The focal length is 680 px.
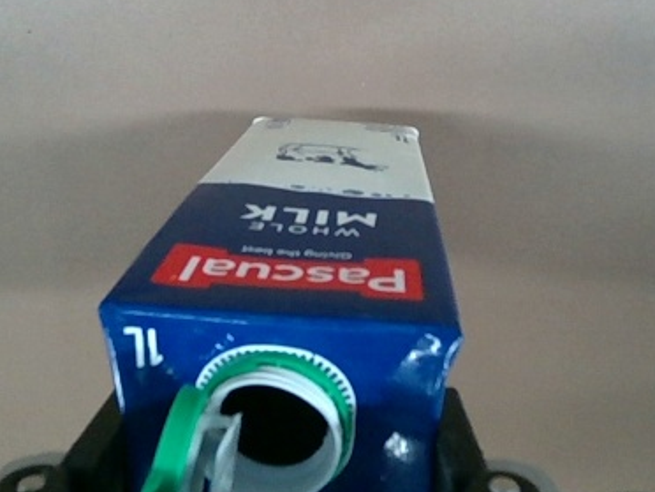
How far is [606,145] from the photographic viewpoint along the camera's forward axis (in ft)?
1.28

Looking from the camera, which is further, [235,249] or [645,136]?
[645,136]

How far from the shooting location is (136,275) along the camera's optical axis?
147 millimetres

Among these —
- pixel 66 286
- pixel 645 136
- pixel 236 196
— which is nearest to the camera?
pixel 236 196

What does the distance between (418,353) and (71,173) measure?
1.033 feet

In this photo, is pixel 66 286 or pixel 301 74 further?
pixel 66 286

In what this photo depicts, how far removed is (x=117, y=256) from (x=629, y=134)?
31.1 cm

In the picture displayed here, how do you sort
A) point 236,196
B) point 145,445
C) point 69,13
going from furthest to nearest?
point 69,13 > point 236,196 > point 145,445

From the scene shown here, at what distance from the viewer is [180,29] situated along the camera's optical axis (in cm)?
36.5

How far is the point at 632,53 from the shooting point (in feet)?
1.22

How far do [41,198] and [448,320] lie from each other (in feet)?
1.08

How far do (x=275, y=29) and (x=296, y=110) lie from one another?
46 millimetres

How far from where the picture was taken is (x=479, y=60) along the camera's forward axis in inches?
14.66

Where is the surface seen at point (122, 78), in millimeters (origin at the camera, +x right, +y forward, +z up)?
(-115, 375, 94)

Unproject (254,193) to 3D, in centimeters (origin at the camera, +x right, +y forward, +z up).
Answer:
(-2.2, 20.4, 1.6)

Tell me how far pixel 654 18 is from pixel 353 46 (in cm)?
16.7

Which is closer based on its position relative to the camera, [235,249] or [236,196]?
[235,249]

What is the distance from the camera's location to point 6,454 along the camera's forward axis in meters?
0.47

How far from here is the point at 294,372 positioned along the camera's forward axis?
0.441ft

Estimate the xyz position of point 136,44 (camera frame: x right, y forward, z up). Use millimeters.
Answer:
(-106, 368, 111)

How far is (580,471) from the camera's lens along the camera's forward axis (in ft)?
1.55

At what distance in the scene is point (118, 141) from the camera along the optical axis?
388mm

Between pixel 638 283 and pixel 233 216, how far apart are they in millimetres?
324
